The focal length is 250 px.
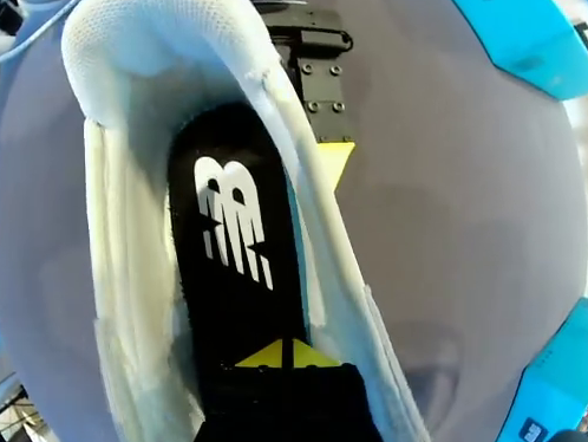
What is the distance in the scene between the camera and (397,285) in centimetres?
15.6

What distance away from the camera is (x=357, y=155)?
153mm

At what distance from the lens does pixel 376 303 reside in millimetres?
154

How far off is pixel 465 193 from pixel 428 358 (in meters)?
0.139

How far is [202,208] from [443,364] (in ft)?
0.733

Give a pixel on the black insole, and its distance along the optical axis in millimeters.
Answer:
[233,244], 103 millimeters

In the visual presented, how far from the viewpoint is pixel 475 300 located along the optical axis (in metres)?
0.167

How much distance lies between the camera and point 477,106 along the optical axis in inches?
6.76

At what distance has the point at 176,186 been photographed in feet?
0.341

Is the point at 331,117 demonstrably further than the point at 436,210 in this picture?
No

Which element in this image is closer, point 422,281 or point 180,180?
point 180,180

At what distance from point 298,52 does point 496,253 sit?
0.223 metres

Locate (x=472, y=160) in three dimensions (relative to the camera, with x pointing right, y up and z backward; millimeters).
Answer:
(152, 57, -168)

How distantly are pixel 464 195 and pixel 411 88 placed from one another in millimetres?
95

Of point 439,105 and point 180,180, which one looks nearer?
point 180,180

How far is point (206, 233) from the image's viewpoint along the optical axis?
0.103m

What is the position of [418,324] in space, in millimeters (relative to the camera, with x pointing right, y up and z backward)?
(95, -75, -158)

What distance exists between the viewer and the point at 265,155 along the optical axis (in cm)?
10.0
